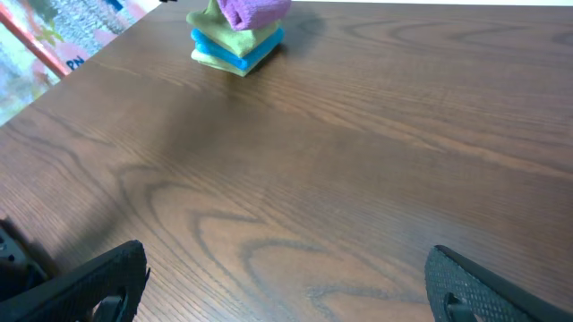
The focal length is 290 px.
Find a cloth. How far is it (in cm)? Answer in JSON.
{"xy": [239, 41], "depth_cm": 52.0}
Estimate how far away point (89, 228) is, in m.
0.445
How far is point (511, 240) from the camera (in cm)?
28.7
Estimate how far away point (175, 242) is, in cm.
38.9
